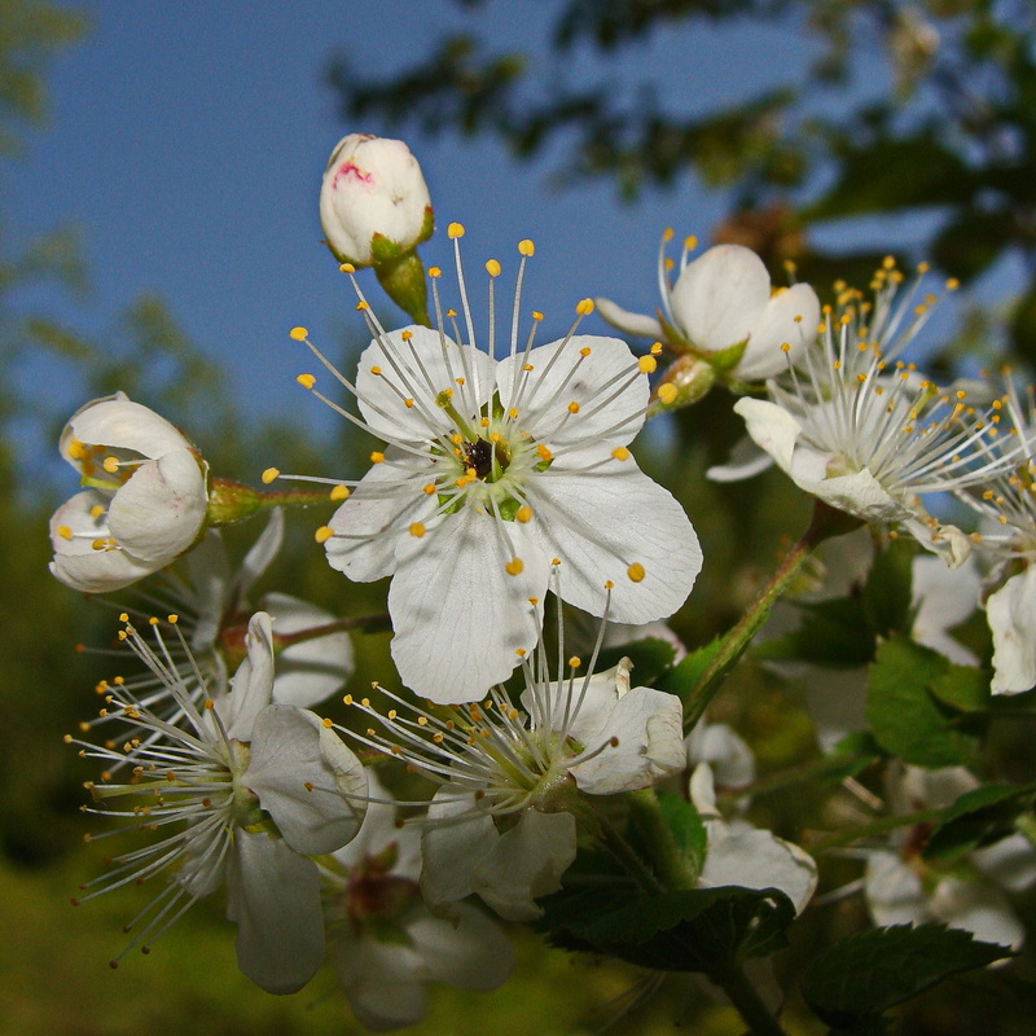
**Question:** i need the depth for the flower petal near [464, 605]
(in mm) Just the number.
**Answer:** 63

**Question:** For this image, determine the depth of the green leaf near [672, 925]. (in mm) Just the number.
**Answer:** 56

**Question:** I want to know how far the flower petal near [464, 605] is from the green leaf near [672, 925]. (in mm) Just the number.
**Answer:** 15

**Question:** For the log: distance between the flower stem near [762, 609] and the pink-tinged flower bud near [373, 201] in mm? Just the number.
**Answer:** 26

